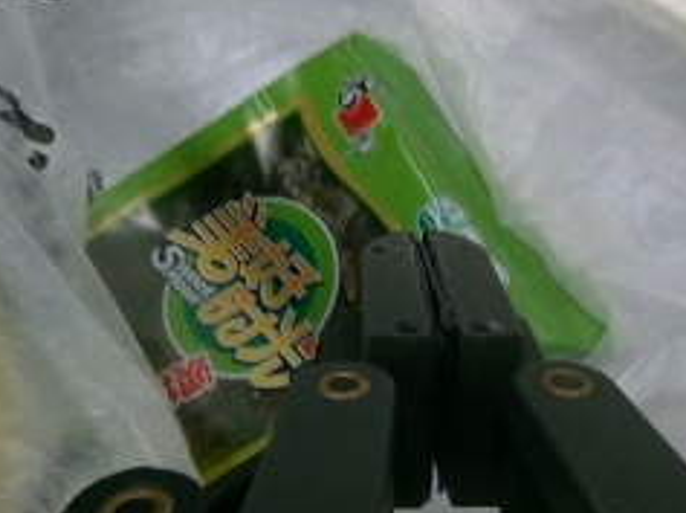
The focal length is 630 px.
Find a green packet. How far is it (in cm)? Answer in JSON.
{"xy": [230, 230], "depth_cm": 17.4}
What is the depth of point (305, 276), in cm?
16.3
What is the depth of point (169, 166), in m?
0.183
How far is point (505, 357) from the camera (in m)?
0.080
